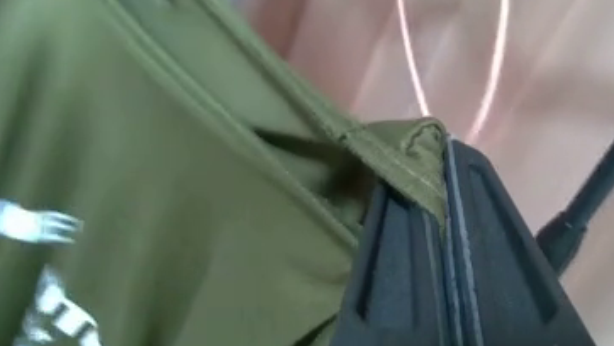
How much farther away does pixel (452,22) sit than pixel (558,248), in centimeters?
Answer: 22.3cm.
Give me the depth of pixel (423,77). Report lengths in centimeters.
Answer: 65.4cm.
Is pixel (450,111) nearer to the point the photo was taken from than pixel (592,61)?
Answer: No.
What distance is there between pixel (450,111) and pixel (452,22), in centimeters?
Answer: 10.6cm.
